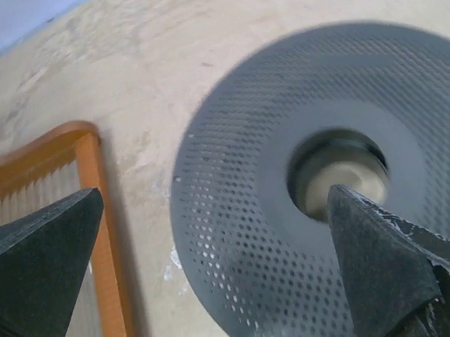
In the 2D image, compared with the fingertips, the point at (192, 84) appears higher.
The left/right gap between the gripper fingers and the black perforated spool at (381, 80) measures 9.1 cm right.
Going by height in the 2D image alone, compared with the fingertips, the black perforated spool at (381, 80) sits higher.
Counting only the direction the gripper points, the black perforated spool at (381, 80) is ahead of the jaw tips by 8.3 cm.
